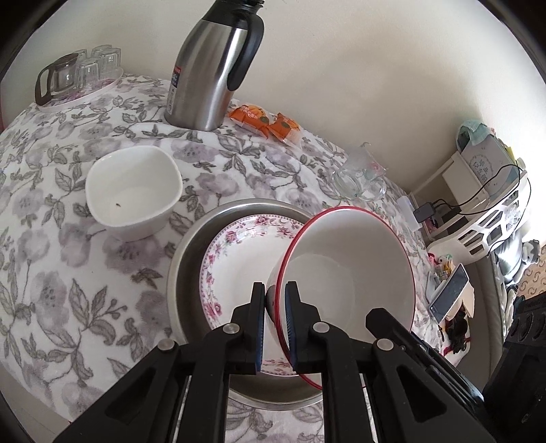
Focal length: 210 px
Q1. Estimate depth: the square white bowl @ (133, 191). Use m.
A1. 0.235 m

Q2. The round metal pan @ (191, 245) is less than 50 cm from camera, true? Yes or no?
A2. Yes

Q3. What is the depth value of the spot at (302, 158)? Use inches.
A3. 16.8 in

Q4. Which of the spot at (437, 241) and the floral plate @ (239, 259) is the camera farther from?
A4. The spot at (437, 241)

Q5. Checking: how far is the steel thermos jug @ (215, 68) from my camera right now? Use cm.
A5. 24.7 cm

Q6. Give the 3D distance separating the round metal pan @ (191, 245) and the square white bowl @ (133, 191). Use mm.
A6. 141 mm

